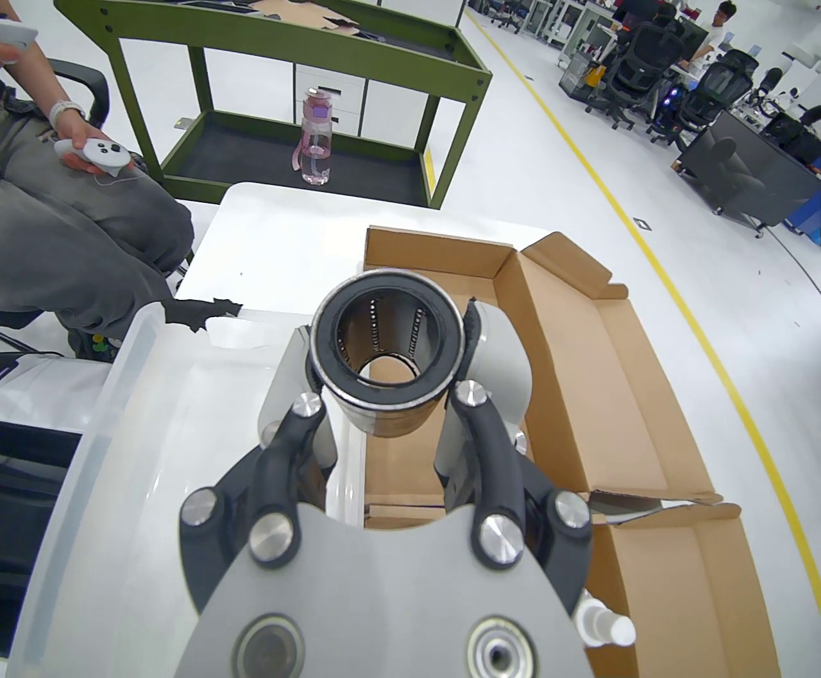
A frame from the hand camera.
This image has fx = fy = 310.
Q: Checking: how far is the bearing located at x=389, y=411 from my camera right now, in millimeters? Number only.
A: 98
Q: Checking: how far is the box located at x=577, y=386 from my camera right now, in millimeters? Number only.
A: 343
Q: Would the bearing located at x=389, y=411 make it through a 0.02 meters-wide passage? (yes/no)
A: no
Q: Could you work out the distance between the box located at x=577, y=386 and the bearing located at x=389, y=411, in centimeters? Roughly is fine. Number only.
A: 32
